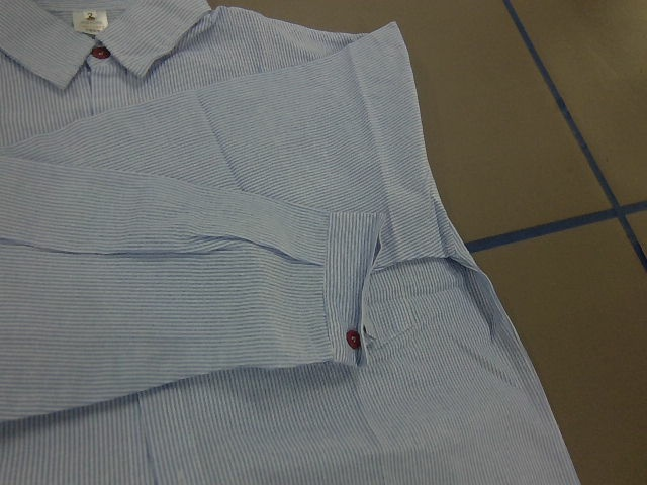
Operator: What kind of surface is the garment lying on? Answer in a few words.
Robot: A brown surface with blue lines
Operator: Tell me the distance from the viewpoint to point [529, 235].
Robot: About 422 mm
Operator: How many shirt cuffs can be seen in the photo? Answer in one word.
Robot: One
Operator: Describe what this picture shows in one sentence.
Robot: A light blue and white striped long-sleeved shirt with dark red buttons is laid out flat, with one sleeve folded across its front.
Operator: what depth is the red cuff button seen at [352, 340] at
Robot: About 327 mm
